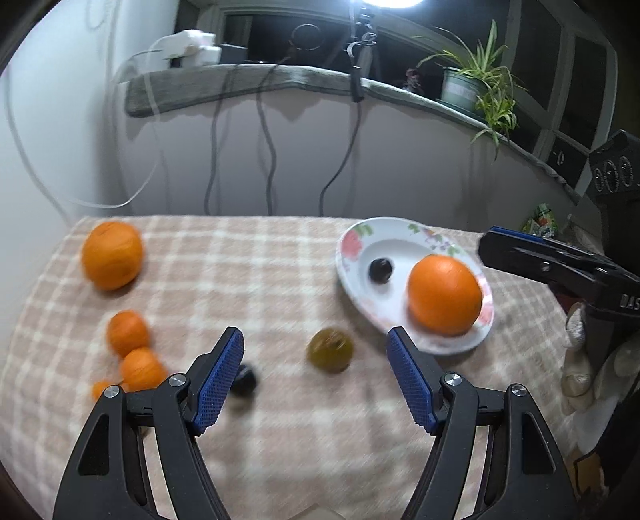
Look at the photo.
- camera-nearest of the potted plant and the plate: plate
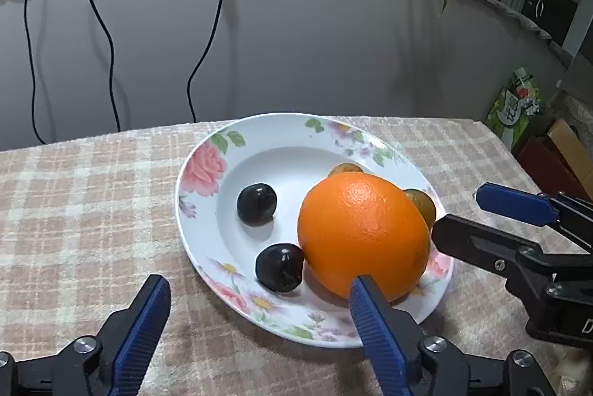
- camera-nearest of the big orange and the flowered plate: big orange
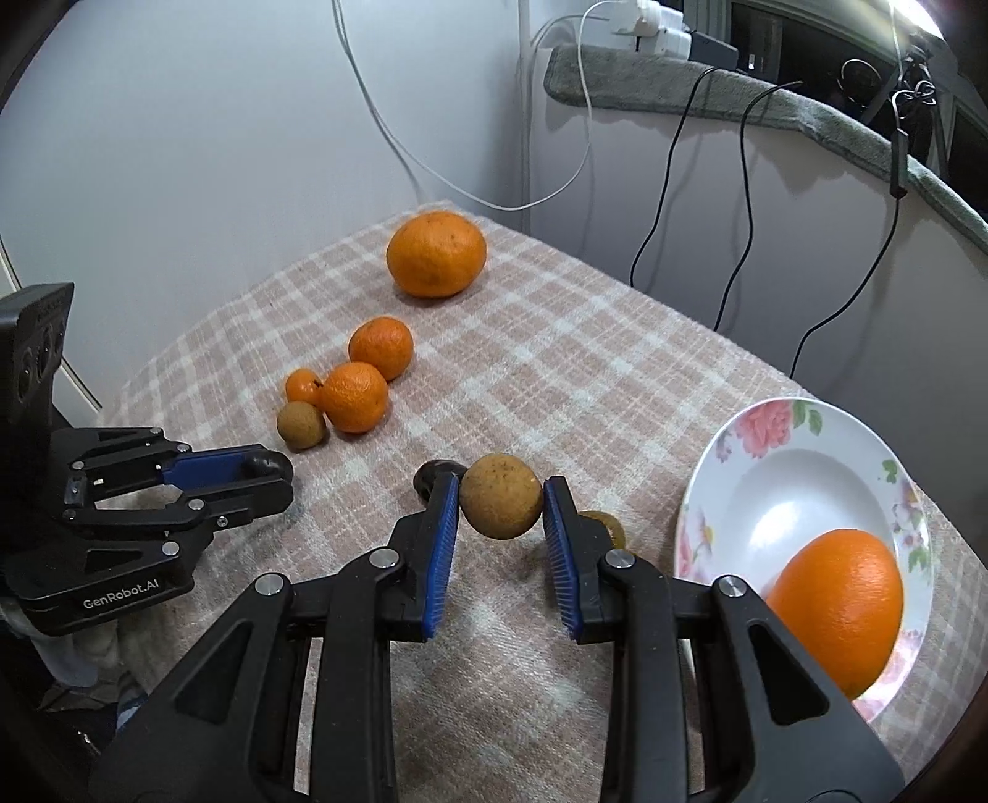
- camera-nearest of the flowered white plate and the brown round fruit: brown round fruit
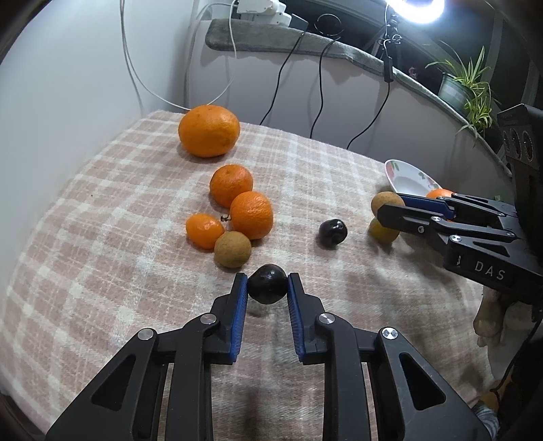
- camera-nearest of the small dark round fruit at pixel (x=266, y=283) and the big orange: small dark round fruit
